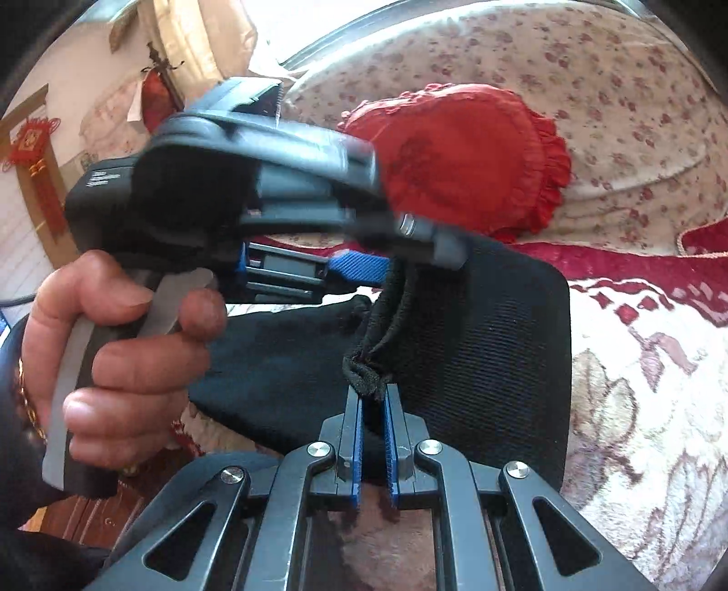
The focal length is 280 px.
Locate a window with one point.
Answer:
[291,27]

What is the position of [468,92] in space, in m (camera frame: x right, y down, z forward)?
(0.158, -0.355, 0.304)

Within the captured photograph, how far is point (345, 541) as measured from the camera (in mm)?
155

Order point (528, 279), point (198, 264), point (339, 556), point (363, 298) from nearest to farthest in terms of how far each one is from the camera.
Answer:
point (198, 264) → point (528, 279) → point (339, 556) → point (363, 298)

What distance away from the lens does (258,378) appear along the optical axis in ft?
0.84

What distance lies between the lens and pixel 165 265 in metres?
0.09

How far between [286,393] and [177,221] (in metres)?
0.17

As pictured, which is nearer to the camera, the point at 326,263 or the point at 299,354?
the point at 326,263

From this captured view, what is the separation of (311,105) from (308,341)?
0.72 m

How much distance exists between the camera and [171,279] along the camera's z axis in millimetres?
91

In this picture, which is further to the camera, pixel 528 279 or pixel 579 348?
pixel 579 348

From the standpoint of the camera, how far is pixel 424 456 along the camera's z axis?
7.9 centimetres

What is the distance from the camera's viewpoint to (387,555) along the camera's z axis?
13.4 cm

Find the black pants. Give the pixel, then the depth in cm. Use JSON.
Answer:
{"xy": [478, 345], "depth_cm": 12.5}

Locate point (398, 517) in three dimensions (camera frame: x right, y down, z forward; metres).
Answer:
(0.021, 0.125, 0.147)

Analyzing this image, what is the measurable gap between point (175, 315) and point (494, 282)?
0.462ft

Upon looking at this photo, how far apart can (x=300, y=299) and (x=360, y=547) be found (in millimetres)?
173

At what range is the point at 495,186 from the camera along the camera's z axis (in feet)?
1.16

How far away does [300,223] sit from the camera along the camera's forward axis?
0.327ft
